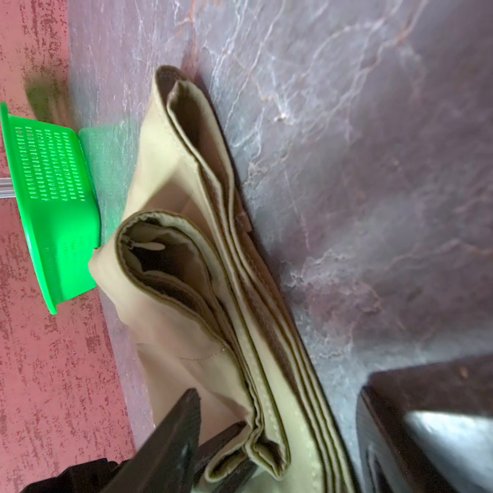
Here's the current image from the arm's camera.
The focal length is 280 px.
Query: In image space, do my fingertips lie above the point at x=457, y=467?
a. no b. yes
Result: b
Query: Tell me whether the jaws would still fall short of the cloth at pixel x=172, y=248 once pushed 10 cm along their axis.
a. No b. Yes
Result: a
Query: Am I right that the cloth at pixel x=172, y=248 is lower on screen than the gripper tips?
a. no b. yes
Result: a
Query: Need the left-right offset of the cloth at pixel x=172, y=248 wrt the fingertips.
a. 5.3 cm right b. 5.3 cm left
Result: b
